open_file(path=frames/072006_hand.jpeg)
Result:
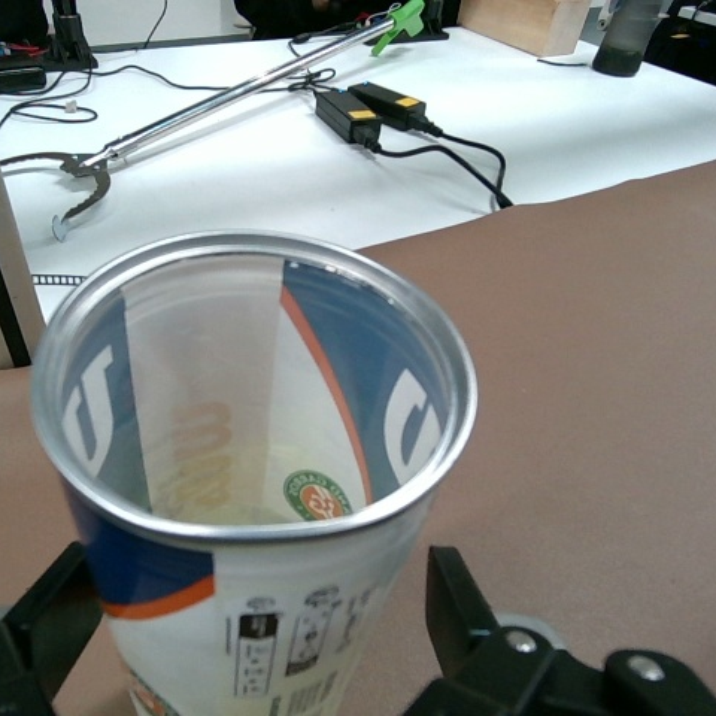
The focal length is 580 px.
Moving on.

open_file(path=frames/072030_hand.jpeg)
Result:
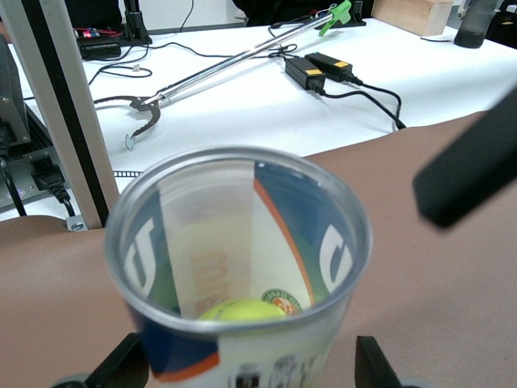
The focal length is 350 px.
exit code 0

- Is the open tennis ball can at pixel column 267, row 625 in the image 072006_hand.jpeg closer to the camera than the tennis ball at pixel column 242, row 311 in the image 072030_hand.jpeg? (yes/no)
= yes
